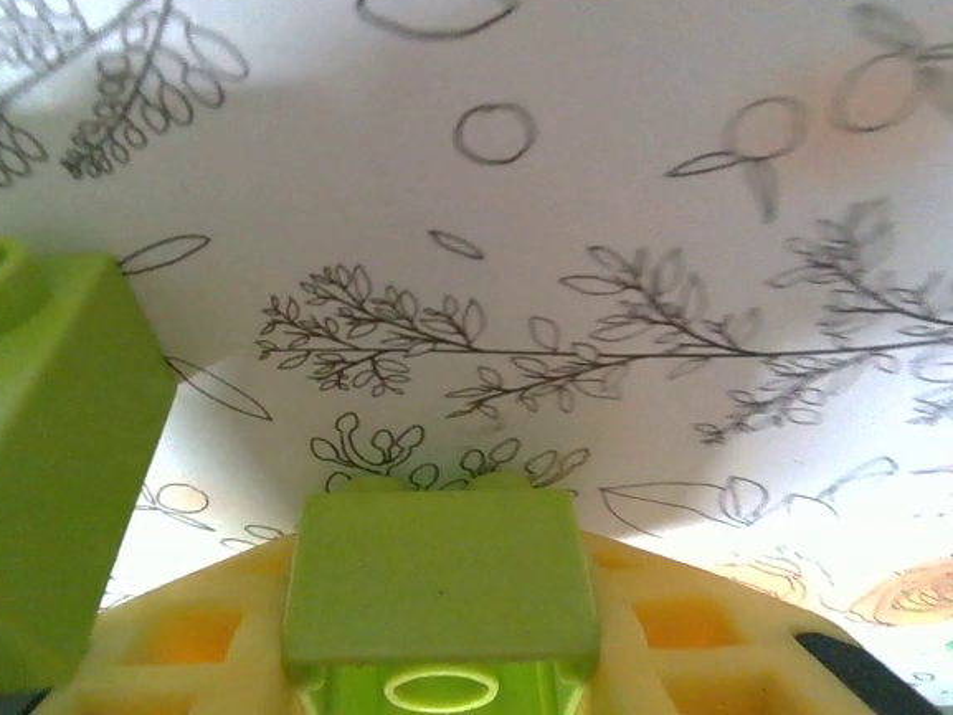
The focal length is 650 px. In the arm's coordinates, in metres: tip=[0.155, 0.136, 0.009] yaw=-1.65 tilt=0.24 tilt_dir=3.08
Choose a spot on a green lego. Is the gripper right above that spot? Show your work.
Green lego: pixel (436, 600)
Where the gripper would land: (437, 563)
Error right in the image ≈ -0.001 m
Error up in the image ≈ 0.021 m, after correcting for the viewing angle (in raw pixels, the point is below the landing spot)
Image right, in the arm's axes = (cos(yaw), sin(yaw)) = (cos(-1.65), sin(-1.65)) = (-0.079, -0.997)
Image up, in the arm's axes = (-sin(yaw), cos(yaw)) = (0.997, -0.079)
Move = error right × image right + error up × image up = -0.001 × (-0.079, -0.997) + 0.021 × (0.997, -0.079) = (0.021, -0.001) m
Goal = tip + move = (0.155, 0.136) + (0.021, -0.001) = (0.176, 0.135) m
Distance to move = √(0.021² + (-0.001)²) = 0.021 m
Lined up (within 0.02 m)? 0.021 ≥ 0.02, so no
